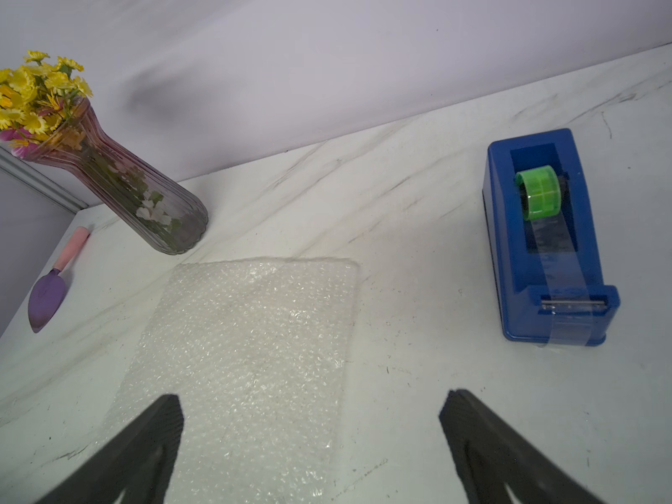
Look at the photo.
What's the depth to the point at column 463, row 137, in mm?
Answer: 368 mm
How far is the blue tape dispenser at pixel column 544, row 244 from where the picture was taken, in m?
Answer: 0.212 m
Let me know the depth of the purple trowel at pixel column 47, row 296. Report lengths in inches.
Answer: 19.9 in
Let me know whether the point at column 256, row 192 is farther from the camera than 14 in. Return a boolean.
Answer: true
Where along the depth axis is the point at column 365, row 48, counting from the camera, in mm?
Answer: 368 mm
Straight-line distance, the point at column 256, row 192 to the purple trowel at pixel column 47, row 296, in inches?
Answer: 18.4 in
